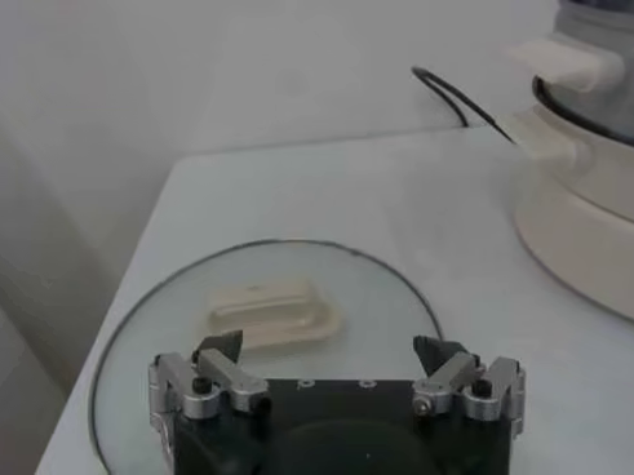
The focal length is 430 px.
Of the two, the surface at 442,227 and the surface at 200,62, the farther is the surface at 200,62.
The camera sees the surface at 63,132 at a depth of 60.1 cm.
Between the surface at 212,315 and the surface at 168,125, the distance is 39.7 cm.
In this image, the depth of the surface at 212,315 is roughly 31.8 cm.
The surface at 150,48 lies at roughly 55.6 cm from the camera.
